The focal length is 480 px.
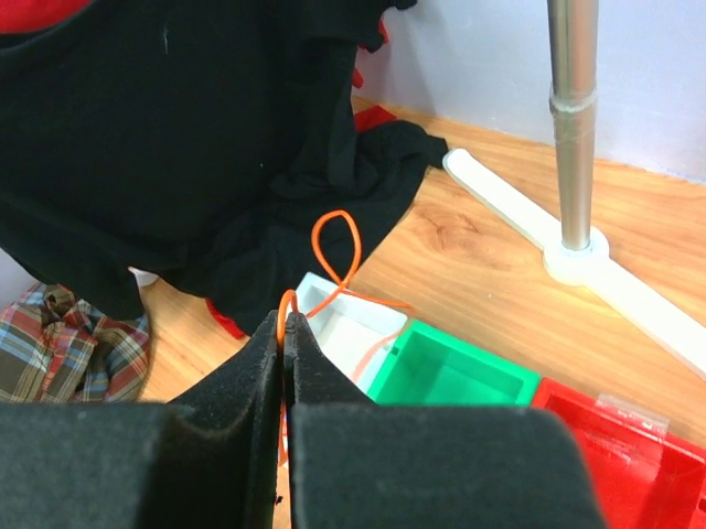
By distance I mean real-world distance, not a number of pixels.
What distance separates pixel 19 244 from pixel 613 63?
553 mm

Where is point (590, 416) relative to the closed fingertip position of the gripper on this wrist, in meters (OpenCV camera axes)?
(0.203, 0.098, 0.235)

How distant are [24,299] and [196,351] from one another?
275 mm

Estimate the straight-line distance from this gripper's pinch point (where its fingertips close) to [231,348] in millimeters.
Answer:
458

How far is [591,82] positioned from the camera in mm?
274

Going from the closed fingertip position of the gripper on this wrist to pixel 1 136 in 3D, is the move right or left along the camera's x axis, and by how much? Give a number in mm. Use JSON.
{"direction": "left", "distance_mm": 245}

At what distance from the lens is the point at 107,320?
591mm

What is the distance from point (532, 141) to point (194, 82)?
1.300 feet

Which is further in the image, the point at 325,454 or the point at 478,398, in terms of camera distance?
the point at 478,398

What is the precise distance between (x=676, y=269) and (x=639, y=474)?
0.638ft

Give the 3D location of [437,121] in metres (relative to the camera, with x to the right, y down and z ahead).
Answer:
(0.111, -0.192, 0.647)

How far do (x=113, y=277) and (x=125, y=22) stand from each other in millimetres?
246

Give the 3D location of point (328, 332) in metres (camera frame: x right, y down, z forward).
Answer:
(-0.030, 0.078, 0.549)

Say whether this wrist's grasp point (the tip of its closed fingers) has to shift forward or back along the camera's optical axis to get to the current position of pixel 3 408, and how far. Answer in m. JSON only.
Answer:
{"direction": "back", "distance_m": 0.117}

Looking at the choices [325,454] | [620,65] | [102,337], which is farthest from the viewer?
[102,337]

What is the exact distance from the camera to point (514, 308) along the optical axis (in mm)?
505

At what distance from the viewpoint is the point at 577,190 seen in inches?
14.68

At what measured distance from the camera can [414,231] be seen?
58.0cm

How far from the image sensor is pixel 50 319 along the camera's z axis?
22.13 inches

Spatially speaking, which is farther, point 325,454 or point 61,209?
point 61,209

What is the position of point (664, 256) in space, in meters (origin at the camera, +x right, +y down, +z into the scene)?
(0.300, -0.008, 0.487)

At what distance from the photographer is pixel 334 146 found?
55.0 centimetres

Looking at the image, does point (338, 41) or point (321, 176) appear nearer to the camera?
point (338, 41)

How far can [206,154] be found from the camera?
0.493m

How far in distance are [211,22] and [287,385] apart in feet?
1.366

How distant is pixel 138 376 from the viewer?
58.2cm

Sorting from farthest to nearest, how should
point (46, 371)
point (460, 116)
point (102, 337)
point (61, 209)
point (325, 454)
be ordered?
point (460, 116) → point (102, 337) → point (46, 371) → point (61, 209) → point (325, 454)
